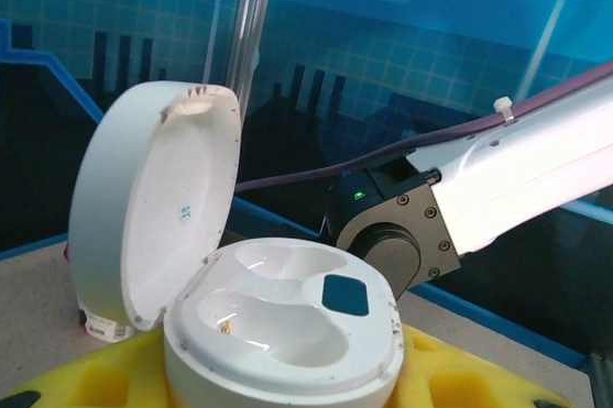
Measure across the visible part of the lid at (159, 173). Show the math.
Physical size ≈ 3.8 cm
Opposite edges: (117, 321), (185, 83)
Size in pixels = √((185 - 117)² + (321 - 83)²) = 248 px
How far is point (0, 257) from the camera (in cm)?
57.8
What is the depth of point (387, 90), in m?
0.739
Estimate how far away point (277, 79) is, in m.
0.846
